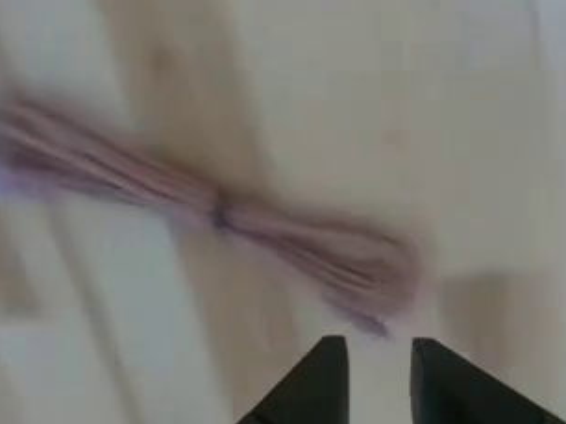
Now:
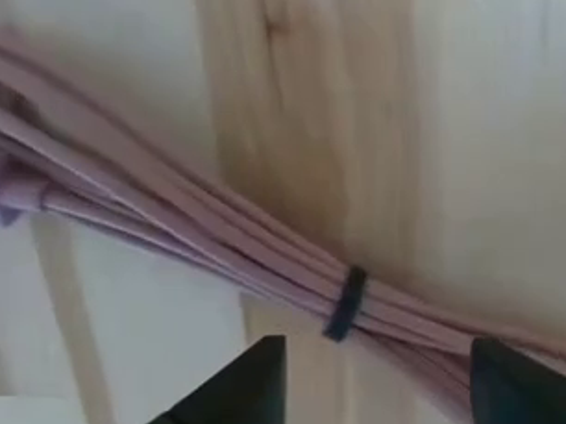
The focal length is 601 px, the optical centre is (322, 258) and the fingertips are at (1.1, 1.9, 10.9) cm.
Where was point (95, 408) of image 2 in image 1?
[92, 306]
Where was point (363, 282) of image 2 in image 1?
[227, 200]
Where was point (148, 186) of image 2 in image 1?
[109, 165]
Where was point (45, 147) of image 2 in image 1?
[52, 152]
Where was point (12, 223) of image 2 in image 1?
[28, 193]
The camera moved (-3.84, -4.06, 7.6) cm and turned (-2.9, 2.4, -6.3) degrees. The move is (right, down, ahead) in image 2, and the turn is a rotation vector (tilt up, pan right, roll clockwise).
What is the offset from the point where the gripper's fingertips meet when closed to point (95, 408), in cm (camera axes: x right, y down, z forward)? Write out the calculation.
Same point in image 1: (92, 306)
Lens distortion: small
Without the rotation = (92, 306) rotated by (2.9, -2.4, 6.3) degrees = (61, 249)
Shift in y = 249 - 408 = -159 px
Pixels from centre = 249 - 258 = -9 px
Depth = (focal length * move down - pixels from centre * move ahead) / shift = (601 * (-4.06) - (-9) * 7.6) / (-159) = (-2440.06 - (-68.4)) / (-159) = -2371.66 / (-159) = 14.9 cm
Right of the camera = (x - centre x) * depth / focal length = (95 - 322) * 14.9 / 601 = -5.6 cm
Down from the camera = (y - centre y) * depth / focal length = (408 - 258) * 14.9 / 601 = 3.7 cm
From the fingertips = (right, down, depth) - fingertips = (-5.6, 3.7, 14.9) - (1.1, 1.9, 10.9) = (-6.7, 1.8, 4.0) cm
Between the fingers? no
